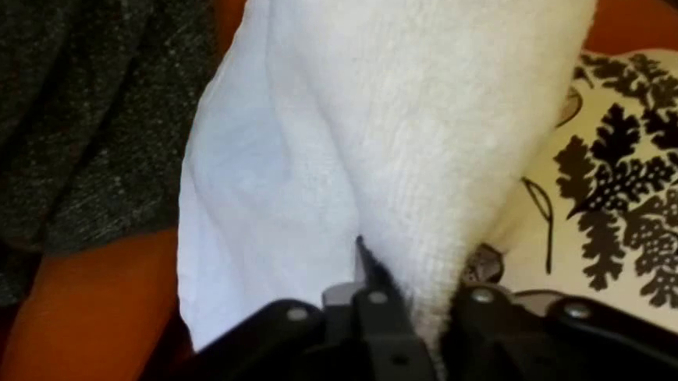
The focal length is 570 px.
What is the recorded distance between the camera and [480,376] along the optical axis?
4.47 inches

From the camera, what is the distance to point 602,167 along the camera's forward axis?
462 millimetres

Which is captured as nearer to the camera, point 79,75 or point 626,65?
point 79,75

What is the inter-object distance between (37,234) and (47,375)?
0.124 meters

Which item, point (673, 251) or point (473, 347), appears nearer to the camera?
point (473, 347)

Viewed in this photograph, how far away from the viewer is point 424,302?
0.460 feet

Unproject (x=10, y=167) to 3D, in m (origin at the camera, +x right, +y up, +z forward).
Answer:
(-0.142, 0.010, 0.239)

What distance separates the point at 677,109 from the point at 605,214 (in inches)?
4.48

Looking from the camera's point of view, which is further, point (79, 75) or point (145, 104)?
point (145, 104)

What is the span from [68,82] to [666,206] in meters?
0.434

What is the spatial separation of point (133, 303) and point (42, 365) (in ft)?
0.229

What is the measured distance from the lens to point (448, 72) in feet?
0.491

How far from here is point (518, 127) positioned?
152 millimetres

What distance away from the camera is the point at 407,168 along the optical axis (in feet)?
0.482

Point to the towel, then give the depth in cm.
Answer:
[434, 75], 15.0 cm

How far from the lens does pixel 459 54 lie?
150mm

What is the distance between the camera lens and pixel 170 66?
0.270 meters

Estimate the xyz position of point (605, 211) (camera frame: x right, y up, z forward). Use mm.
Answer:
(204, -17, 456)
